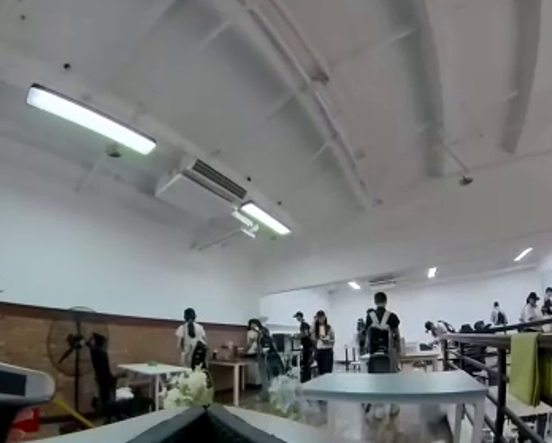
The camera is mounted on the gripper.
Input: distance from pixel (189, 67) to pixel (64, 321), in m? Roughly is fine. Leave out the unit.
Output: 2.91
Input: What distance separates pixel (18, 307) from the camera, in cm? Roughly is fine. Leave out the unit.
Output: 153
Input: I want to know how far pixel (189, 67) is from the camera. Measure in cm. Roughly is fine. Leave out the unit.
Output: 214
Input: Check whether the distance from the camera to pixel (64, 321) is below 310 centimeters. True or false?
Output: True.
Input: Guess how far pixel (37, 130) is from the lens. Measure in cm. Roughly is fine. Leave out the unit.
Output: 188
